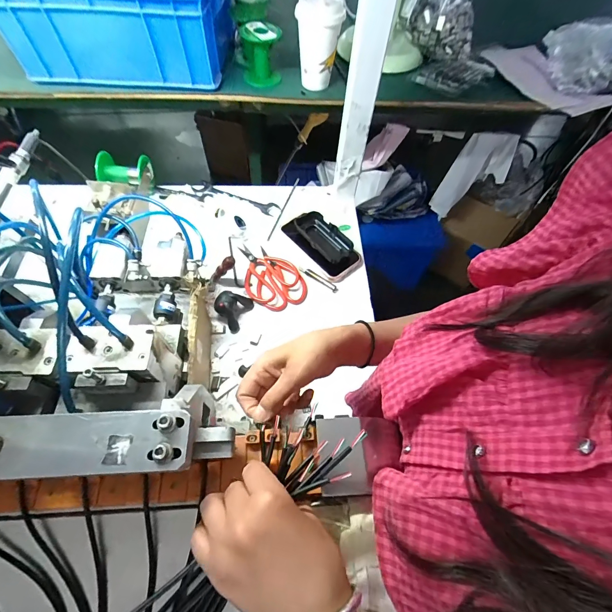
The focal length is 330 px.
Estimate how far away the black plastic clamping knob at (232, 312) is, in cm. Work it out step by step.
Endpoints: (252, 300), (231, 332)
True size ~ 5.9 cm
Size in the image = sqrt((252 - 231)**2 + (332 - 300)**2) = 38 px
Distance from the camera = focal length * true size / size in the image = 330 * 5.9 / 38 = 51.2 cm
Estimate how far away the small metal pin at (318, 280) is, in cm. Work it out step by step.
Endpoints: (299, 268), (337, 291)
True size ~ 7.4 cm
Size in the image = sqrt((337 - 299)**2 + (291 - 268)**2) = 44 px
Distance from the camera = focal length * true size / size in the image = 330 * 7.4 / 44 = 55.5 cm
